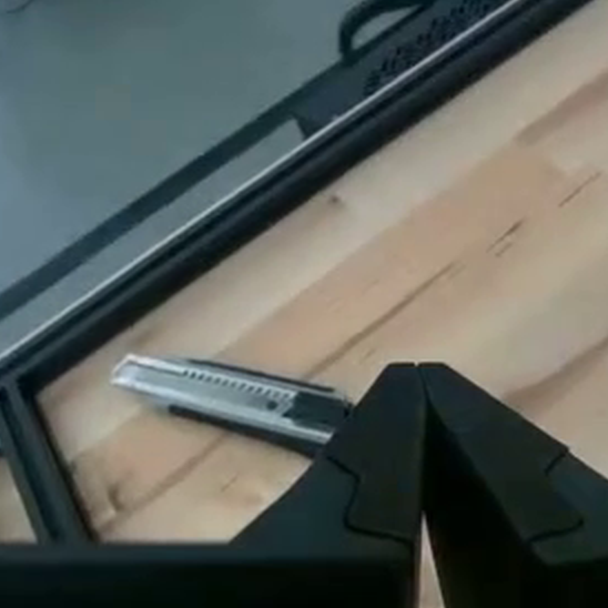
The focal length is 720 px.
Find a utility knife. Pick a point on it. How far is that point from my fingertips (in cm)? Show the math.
Where the fingertips would meet: at (416, 403), depth ≈ 11.0 cm
Utility knife: at (227, 389), depth ≈ 36.8 cm
Forward = object depth − fingertip depth = 36.8 − 11.0 = 25.8 cm
Right of the fingertips ≈ -7.2 cm
Down from the fingertips ≈ 3.8 cm
Straight-line distance = √(forward² + right² + down²) = √(25.8² + (-7.2)² + 3.8²) = 27.1 cm
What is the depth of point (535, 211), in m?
0.40
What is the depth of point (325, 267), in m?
0.41
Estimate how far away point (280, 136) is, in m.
1.67
